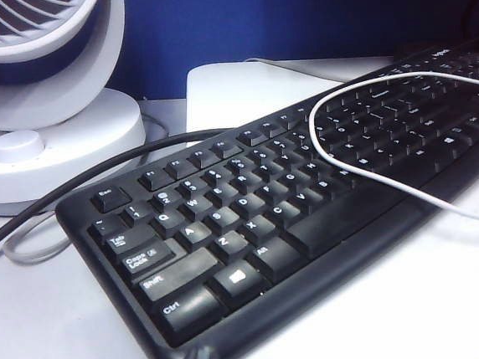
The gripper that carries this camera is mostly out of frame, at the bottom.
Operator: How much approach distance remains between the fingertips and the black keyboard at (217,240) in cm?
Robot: 8.5
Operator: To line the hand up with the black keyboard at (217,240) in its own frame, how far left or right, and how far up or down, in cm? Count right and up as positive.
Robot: [-0.2, -2.6]
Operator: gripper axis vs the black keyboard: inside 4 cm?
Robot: yep
